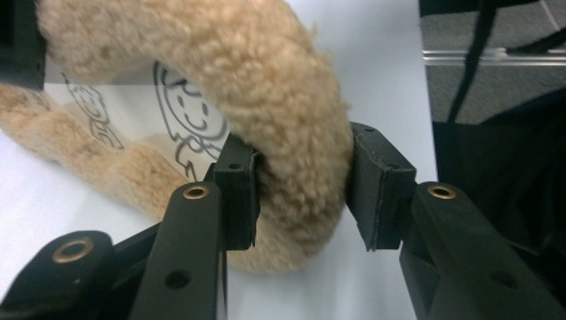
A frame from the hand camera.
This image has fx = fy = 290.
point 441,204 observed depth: 7.2 centimetres.
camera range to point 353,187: 10.2 centimetres.
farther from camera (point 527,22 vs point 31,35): Point 527,22.
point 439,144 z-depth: 25.9 centimetres.
